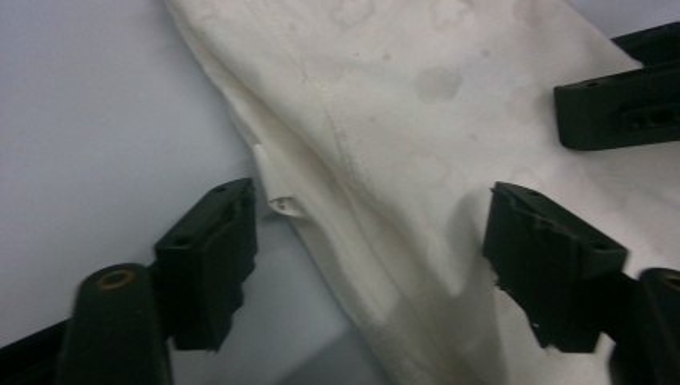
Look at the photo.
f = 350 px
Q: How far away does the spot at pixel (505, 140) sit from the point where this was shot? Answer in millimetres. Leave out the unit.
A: 116
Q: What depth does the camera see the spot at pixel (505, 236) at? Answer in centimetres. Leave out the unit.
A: 7.9
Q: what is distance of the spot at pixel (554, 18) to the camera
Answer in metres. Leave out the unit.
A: 0.125
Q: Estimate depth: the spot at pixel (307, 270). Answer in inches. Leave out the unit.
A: 4.0
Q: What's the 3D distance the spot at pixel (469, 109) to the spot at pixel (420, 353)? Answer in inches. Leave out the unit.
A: 3.1
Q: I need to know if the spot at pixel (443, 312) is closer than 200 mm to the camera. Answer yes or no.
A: Yes.
